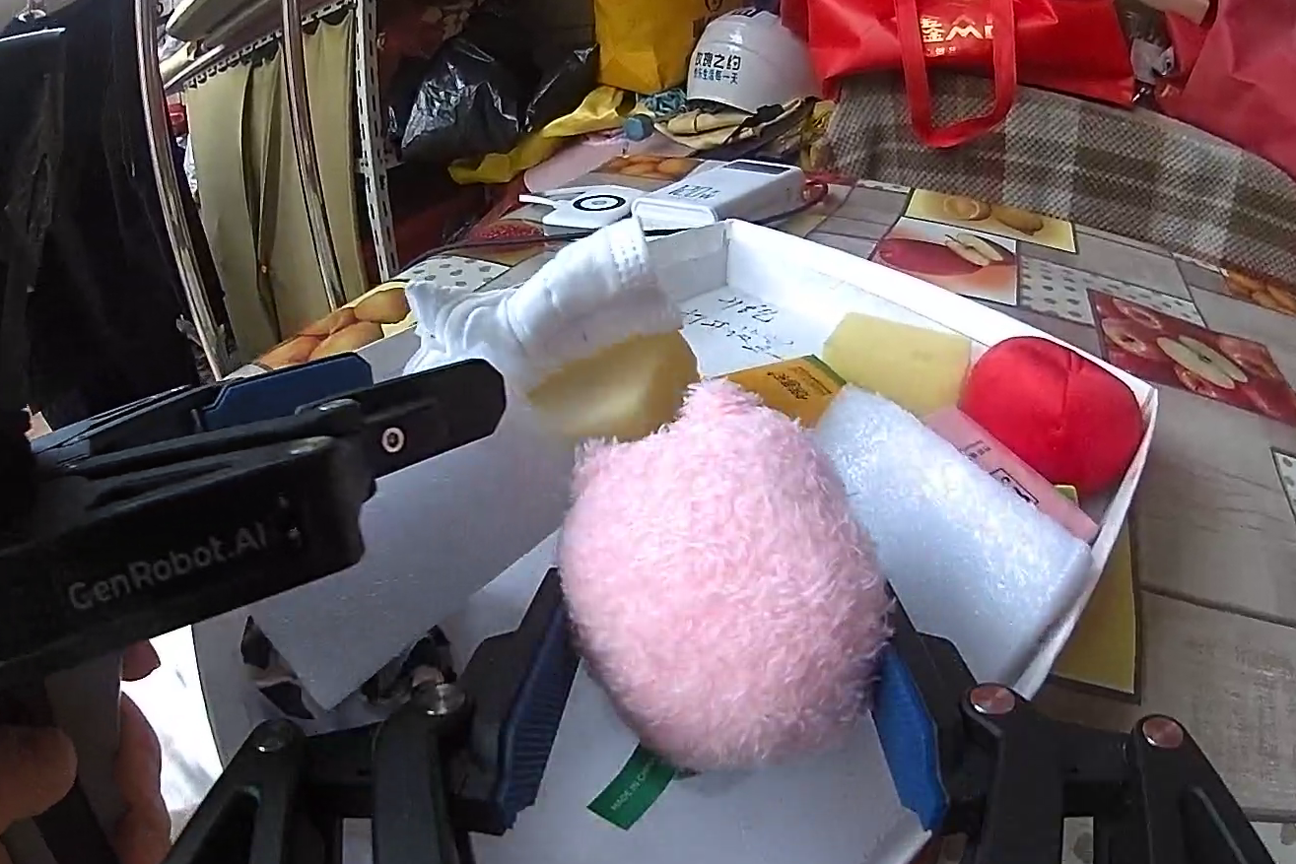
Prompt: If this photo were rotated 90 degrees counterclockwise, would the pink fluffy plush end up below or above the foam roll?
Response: Below

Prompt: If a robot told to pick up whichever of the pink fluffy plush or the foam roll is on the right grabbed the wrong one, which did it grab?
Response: The pink fluffy plush

